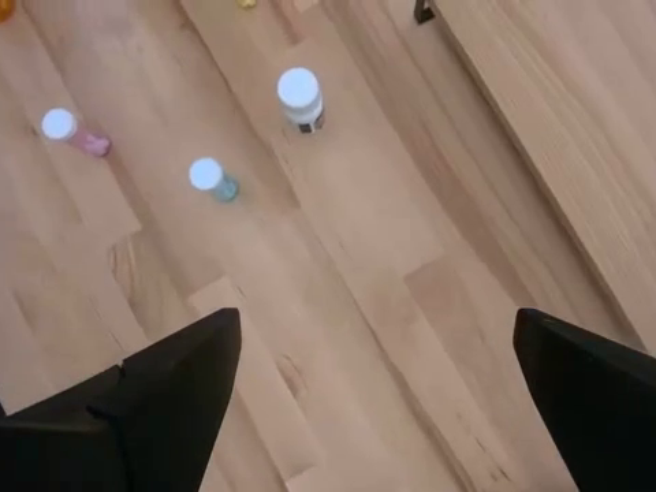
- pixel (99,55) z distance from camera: 17.3 in
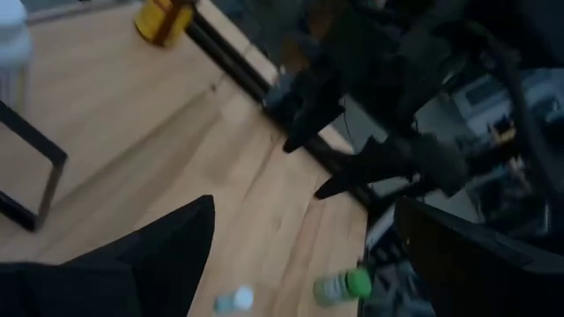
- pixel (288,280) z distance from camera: 19.9 in
